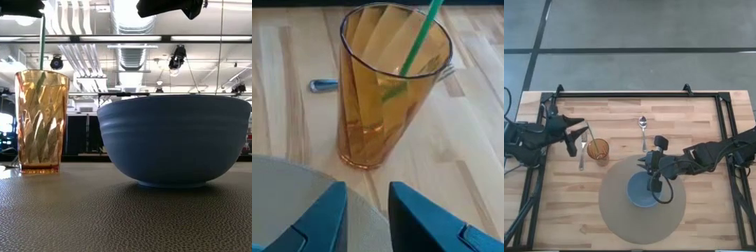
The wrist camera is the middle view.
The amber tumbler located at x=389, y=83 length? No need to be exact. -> approximately 13 cm
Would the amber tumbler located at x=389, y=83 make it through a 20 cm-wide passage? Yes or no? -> yes
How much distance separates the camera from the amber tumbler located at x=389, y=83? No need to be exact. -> approximately 26 cm
